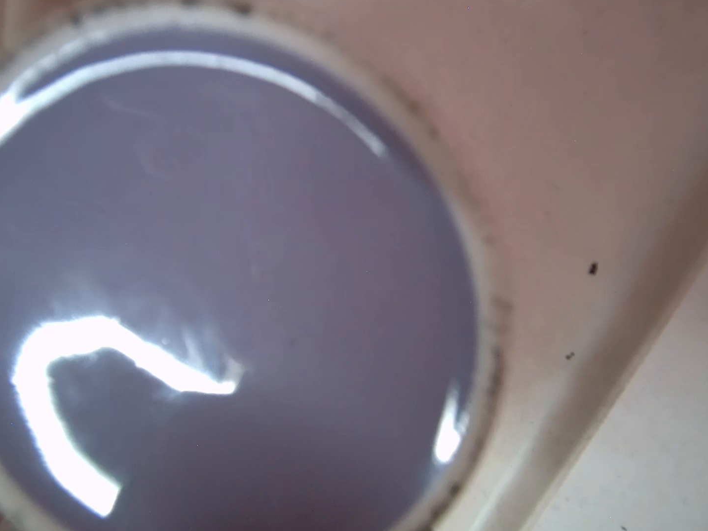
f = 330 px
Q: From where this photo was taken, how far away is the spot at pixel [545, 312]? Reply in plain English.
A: The distance from the camera to the spot at pixel [545, 312] is 13.5 centimetres.
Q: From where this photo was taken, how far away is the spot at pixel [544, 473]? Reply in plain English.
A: The distance from the camera to the spot at pixel [544, 473] is 14.9 centimetres.
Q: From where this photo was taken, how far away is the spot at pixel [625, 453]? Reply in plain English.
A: The distance from the camera to the spot at pixel [625, 453] is 15.2 centimetres.
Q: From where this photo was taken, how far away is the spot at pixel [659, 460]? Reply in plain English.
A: The distance from the camera to the spot at pixel [659, 460] is 15.4 centimetres.
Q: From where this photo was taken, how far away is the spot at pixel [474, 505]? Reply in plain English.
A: The distance from the camera to the spot at pixel [474, 505] is 14.9 centimetres.
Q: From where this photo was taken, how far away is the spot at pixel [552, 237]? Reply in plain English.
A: The distance from the camera to the spot at pixel [552, 237] is 12.9 centimetres.
